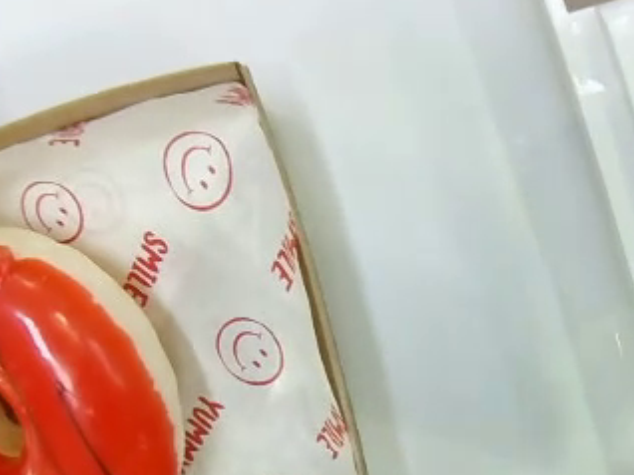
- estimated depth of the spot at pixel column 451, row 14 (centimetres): 14.4
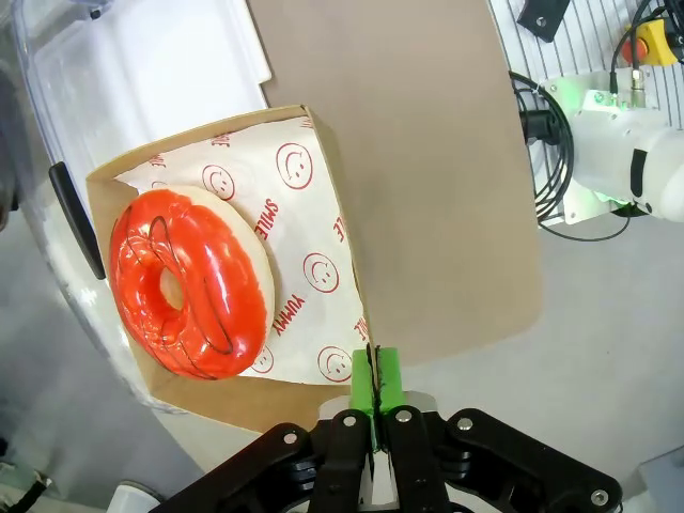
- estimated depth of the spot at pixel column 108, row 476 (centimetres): 208.4
